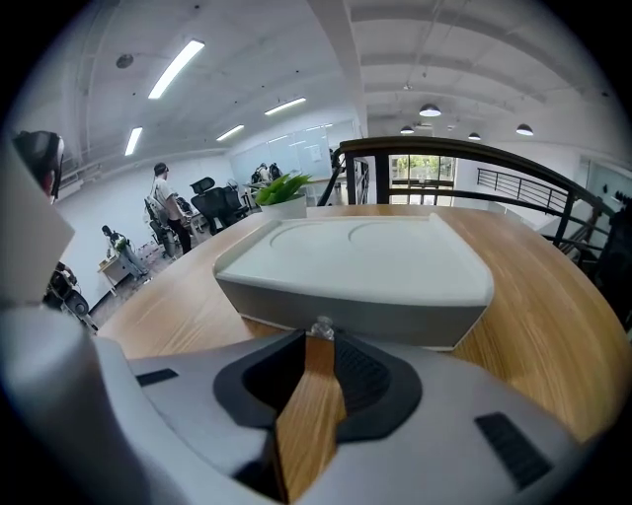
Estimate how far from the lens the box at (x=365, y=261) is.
0.4 ft.
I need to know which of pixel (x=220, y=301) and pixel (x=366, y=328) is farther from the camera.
Pixel (x=220, y=301).
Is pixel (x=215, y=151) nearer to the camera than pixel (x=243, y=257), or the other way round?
Pixel (x=243, y=257).
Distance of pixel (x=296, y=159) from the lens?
13.6 ft.
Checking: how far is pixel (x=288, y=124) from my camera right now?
11.9 ft.
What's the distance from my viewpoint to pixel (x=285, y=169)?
14.3 ft.
